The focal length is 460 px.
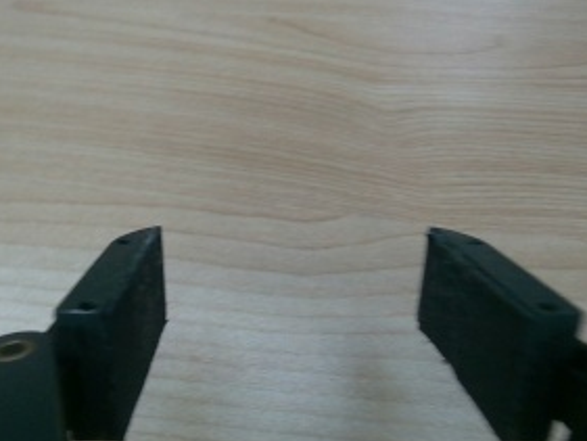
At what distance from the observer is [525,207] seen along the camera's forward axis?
15.7cm

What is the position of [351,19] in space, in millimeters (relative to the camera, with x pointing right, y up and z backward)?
(25, 86, -199)

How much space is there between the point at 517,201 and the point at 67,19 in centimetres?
19.5

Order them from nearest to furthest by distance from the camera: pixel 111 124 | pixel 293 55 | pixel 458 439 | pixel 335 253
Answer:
pixel 458 439, pixel 335 253, pixel 111 124, pixel 293 55

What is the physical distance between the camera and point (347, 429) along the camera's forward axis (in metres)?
0.119

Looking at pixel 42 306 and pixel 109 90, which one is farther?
pixel 109 90

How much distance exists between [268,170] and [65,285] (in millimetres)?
76

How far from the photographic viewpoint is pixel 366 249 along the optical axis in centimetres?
14.6

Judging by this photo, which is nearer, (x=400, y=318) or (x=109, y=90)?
(x=400, y=318)

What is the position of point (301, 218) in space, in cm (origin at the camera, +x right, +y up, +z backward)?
(0.2, 0.1, -15.0)

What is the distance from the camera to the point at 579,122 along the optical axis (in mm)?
176

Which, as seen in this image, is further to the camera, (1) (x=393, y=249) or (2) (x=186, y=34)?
(2) (x=186, y=34)

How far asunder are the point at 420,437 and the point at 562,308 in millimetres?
66

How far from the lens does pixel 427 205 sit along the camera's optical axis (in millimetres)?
155

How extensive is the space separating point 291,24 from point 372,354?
0.461 ft

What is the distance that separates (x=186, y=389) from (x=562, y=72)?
18.4cm

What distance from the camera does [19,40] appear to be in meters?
0.185

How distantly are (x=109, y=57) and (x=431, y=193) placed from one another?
13.7 centimetres

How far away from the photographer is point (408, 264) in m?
0.144

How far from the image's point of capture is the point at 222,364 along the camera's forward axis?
125 millimetres

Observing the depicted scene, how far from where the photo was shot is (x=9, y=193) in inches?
5.84

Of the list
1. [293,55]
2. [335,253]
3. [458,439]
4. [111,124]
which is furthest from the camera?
[293,55]

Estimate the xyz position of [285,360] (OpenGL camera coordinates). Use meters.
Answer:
(-0.003, -0.039, -0.127)
